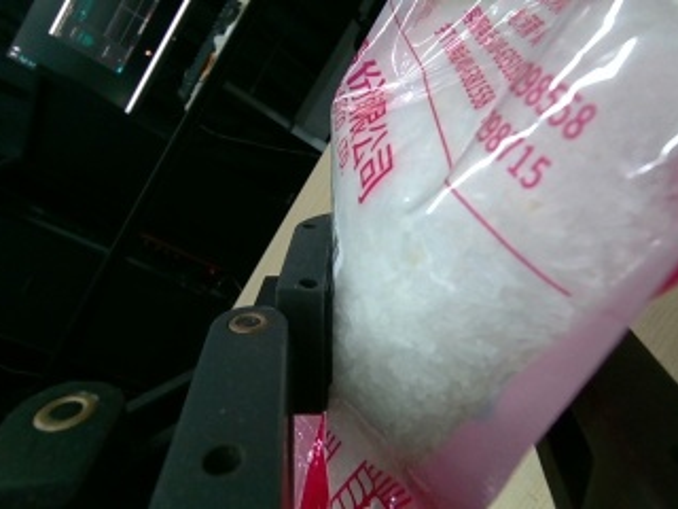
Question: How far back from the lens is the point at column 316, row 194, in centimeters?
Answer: 51.1 centimeters

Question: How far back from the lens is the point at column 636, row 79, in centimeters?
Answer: 5.1 centimeters

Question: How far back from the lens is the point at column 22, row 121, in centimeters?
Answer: 186.0 centimeters

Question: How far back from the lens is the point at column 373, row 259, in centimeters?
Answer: 7.9 centimeters

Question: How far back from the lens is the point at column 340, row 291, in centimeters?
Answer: 8.5 centimeters

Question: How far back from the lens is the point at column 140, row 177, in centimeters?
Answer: 175.1 centimeters

